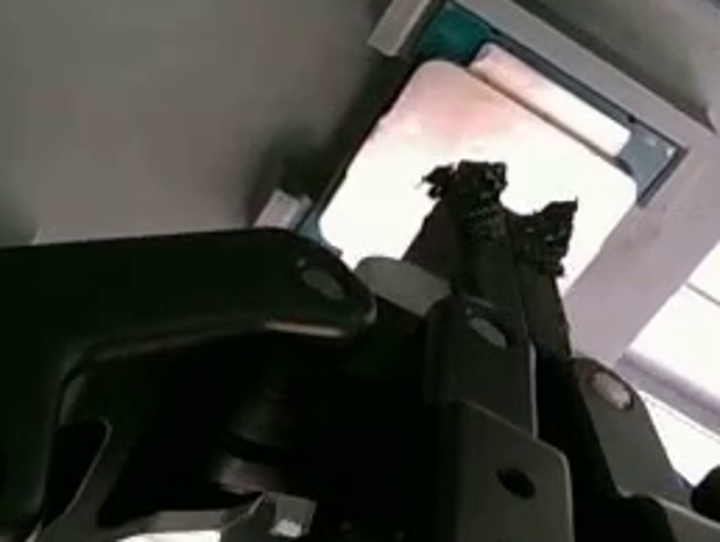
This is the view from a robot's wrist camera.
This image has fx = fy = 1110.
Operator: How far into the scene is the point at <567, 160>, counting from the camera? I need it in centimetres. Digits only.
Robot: 18.2
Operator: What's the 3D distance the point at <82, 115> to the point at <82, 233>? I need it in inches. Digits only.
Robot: 0.9
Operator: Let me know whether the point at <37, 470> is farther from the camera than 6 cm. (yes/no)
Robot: Yes
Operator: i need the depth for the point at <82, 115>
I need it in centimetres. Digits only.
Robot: 20.1
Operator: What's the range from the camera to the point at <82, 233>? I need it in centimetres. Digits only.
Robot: 21.3
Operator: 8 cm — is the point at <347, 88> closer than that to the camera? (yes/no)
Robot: No
